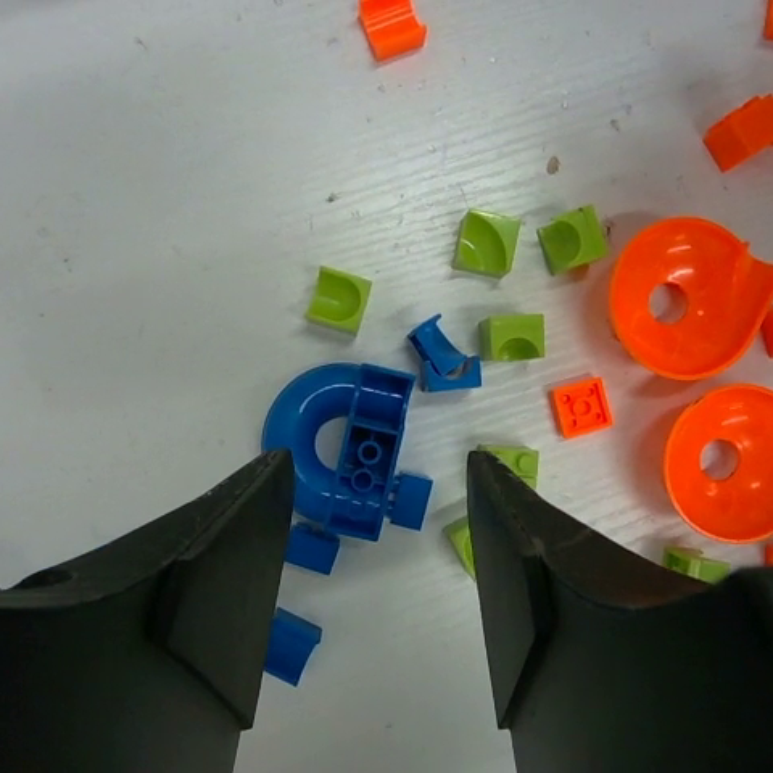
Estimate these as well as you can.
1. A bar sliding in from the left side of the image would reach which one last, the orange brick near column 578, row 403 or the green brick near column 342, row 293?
the orange brick
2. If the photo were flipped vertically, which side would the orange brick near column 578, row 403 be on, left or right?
right
